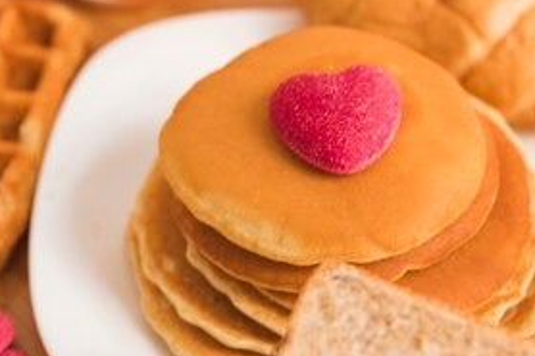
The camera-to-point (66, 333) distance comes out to 71.3cm.
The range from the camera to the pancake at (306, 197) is 68.7cm.
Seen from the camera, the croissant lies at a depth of 78.4cm.
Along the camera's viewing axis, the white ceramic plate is 77.4cm out.
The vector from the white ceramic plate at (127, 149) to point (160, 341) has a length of 8.7cm.
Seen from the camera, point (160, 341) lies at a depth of 71.5cm.
